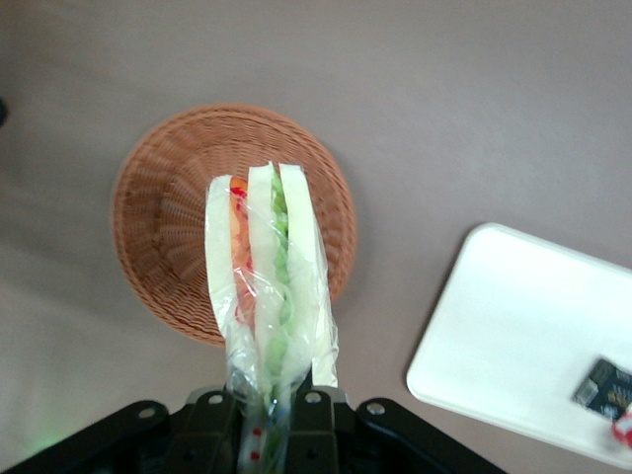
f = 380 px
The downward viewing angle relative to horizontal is 78°.
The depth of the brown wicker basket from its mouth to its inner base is 1.7 inches.
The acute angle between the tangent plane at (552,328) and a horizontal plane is 0°.
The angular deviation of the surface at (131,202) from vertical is 29°.
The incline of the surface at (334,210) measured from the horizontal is 58°.
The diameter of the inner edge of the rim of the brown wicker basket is 10.5 inches.
